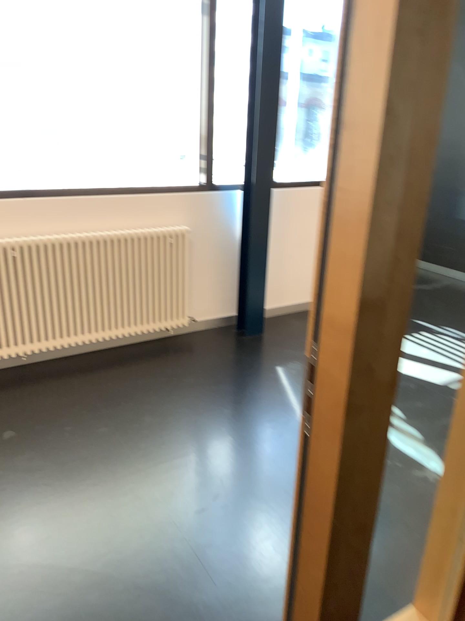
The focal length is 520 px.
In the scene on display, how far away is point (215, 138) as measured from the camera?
3594 millimetres

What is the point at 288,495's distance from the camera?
7.46 feet

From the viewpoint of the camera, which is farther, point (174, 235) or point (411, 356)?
point (174, 235)

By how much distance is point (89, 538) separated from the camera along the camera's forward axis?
1.99 meters

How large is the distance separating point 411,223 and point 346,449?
0.45m

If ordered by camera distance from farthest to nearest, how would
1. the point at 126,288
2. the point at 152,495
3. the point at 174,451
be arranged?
1. the point at 126,288
2. the point at 174,451
3. the point at 152,495

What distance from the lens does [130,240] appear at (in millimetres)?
3469

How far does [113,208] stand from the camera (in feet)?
11.3

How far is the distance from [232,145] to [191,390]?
5.68 feet

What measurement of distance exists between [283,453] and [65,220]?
1.97m

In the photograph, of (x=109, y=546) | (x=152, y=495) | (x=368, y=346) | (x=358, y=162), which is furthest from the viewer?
(x=152, y=495)

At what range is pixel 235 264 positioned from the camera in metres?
3.95

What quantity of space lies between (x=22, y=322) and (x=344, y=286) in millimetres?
2779

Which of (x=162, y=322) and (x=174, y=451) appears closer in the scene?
(x=174, y=451)

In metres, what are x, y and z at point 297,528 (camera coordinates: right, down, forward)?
(0.15, 0.51, 1.18)

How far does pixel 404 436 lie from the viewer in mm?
1581

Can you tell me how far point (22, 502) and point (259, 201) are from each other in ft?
7.75

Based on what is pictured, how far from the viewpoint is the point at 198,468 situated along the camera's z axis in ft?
7.96

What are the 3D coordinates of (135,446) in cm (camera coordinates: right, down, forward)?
(-48, 71, 257)

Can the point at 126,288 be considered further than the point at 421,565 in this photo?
Yes

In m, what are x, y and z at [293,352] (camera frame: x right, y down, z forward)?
(0.44, 0.34, 3.71)

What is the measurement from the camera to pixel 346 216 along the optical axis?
897 mm

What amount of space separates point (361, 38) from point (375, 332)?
0.49 metres
